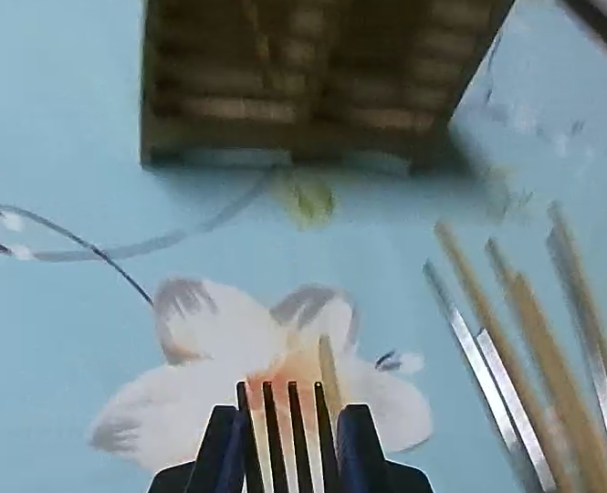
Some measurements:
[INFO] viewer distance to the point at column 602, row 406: 9 inches
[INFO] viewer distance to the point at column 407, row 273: 9 inches
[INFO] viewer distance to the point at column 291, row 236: 9 inches
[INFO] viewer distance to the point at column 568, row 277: 10 inches
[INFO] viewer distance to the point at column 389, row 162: 11 inches
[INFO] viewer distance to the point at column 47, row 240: 8 inches
